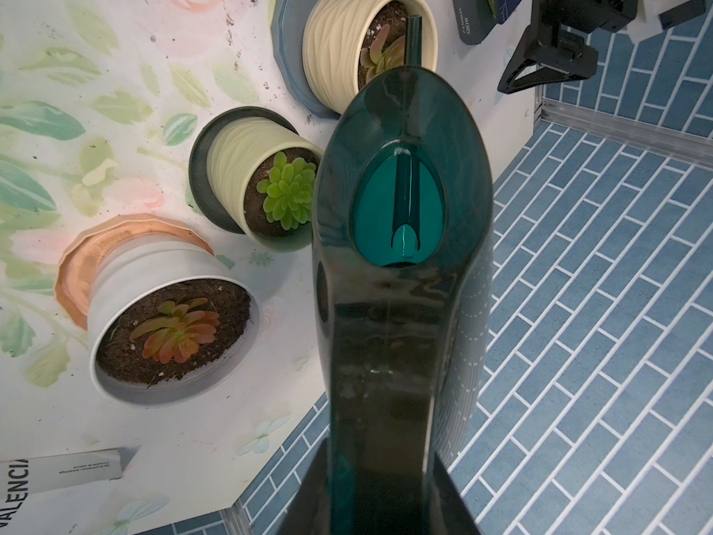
How far back from the lens is the spot at pixel (307, 197)?
A. 29.8 centimeters
B. 19.4 centimeters
Answer:
A
What's the distance from my viewpoint to the spot at pixel (24, 290)?
A. 15.8 centimeters
B. 27.9 centimeters
C. 49.0 centimeters
D. 86.0 centimeters
Answer:
B
Looking at this photo, what's the depth of the spot at pixel (289, 164)?
A. 28.0 centimeters
B. 54.6 centimeters
C. 14.3 centimeters
D. 106.5 centimeters
Answer:
A
I'd like the distance from the camera to the spot at pixel (19, 273).
A. 64.9 centimeters
B. 27.1 centimeters
C. 41.9 centimeters
Answer:
B
Any idea how far the spot at pixel (159, 110) is from the spot at pixel (289, 164)?
A. 12.1 centimeters
B. 2.8 centimeters
C. 7.4 centimeters
D. 4.6 centimeters
Answer:
A
What is the distance between the camera and the spot at pixel (159, 110)?
A. 54.1 centimeters
B. 27.6 centimeters
Answer:
B
How far does the spot at pixel (218, 73) lie from the point of view of this shot?
A. 13.9 centimeters
B. 28.9 centimeters
Answer:
B
